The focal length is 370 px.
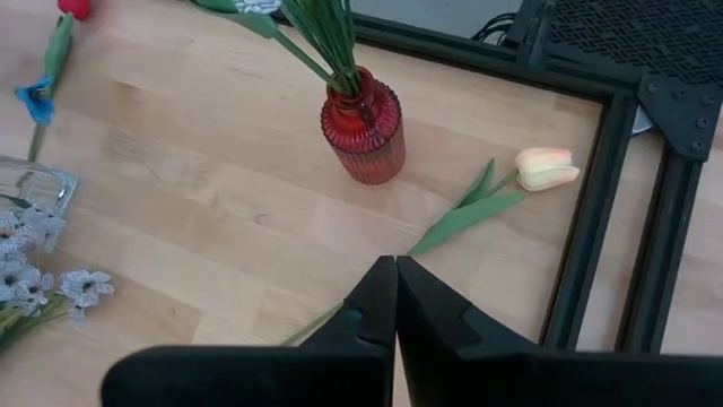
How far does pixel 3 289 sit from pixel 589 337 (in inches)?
19.98

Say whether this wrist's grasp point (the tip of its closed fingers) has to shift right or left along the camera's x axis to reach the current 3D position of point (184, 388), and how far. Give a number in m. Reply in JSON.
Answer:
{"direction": "left", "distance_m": 0.028}

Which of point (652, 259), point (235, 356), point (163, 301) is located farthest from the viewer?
point (163, 301)

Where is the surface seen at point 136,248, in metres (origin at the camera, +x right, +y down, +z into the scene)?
(-0.227, 0.042, 0.363)

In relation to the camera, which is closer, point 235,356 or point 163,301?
point 235,356

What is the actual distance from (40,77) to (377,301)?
545 millimetres

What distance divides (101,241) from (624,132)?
1.650ft

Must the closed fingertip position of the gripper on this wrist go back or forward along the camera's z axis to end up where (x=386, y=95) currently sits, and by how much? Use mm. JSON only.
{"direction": "forward", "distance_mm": 149}

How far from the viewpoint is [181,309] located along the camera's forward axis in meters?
0.34

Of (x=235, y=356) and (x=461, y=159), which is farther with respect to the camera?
(x=461, y=159)

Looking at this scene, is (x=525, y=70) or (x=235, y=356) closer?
(x=235, y=356)

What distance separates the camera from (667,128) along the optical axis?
0.31 metres

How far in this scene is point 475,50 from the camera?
0.34m

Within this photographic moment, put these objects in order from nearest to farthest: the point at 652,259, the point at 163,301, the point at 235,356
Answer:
the point at 235,356 → the point at 652,259 → the point at 163,301

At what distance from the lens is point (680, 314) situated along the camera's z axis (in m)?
0.30

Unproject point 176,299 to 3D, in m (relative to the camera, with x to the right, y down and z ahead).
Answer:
(-0.178, 0.089, 0.347)

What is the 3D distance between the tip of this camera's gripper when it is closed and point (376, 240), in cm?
22.3

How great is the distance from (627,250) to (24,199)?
55.1cm

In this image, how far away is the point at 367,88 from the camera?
0.764 ft

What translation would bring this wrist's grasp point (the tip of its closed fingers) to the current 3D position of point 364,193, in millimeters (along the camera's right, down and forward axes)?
(-10, -29, 233)

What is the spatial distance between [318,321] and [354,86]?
20.5cm

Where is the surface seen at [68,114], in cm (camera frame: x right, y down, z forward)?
(-33.3, -10.2, 40.9)

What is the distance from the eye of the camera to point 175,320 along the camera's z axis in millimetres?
343

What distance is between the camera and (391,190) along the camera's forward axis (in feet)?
1.11

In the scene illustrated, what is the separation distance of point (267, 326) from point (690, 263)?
0.37m

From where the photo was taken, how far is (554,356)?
3.5 centimetres

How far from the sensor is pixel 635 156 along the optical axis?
32.3 centimetres
